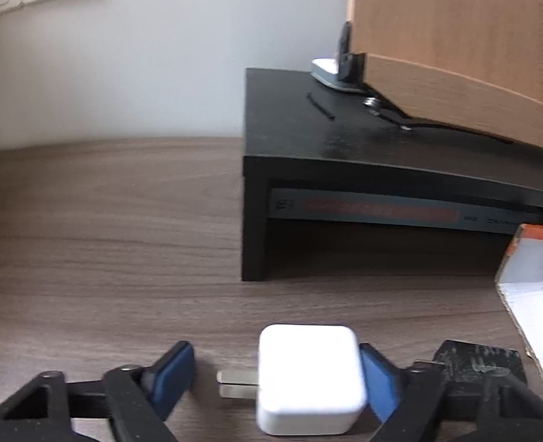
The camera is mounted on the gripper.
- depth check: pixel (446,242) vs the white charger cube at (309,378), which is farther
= pixel (446,242)
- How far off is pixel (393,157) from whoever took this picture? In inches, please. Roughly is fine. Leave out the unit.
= 7
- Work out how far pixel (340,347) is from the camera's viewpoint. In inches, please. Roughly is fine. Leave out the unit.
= 5
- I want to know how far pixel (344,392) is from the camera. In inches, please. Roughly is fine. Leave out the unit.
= 4
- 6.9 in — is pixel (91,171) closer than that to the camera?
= No.
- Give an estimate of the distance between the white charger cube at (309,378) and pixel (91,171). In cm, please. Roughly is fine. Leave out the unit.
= 27
